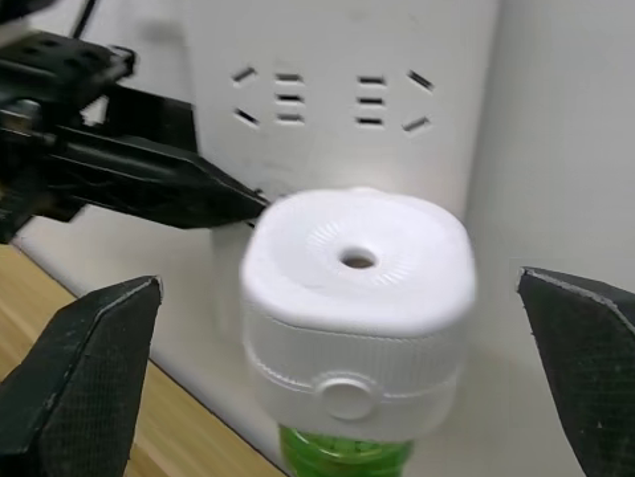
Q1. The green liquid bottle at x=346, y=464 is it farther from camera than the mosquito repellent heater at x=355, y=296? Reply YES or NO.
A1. YES

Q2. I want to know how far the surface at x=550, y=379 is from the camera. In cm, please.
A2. Approximately 9.6 cm.

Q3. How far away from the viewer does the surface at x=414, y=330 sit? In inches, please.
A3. About 4.1 in from the camera.

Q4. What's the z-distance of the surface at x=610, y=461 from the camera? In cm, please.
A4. 7.7 cm from the camera.

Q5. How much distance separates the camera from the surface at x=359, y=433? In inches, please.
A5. I'd estimate 4.7 in.

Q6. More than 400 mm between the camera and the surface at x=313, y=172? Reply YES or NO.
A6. NO

